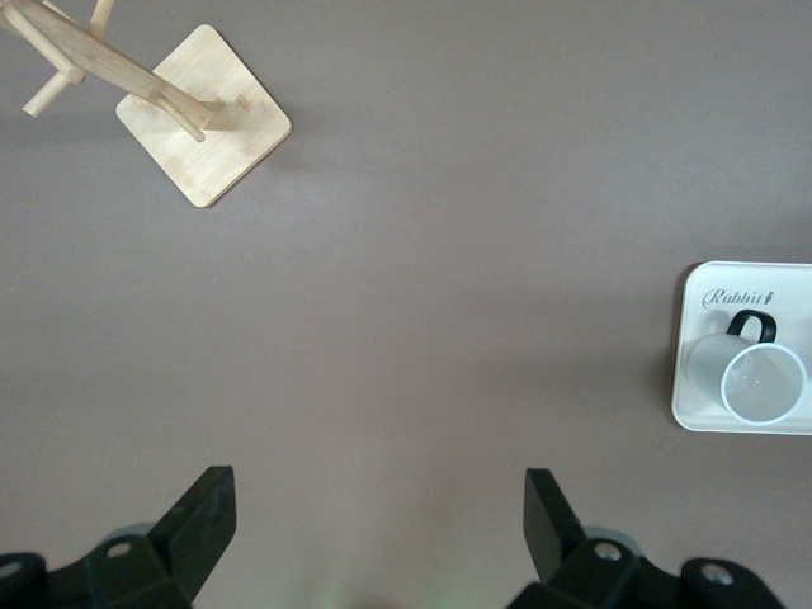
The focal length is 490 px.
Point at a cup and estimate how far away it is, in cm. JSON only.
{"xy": [751, 377], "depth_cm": 62.2}
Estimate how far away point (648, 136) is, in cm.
59.5
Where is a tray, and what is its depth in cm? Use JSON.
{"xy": [720, 288], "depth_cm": 61.5}
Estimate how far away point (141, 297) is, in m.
0.640
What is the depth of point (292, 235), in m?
0.623
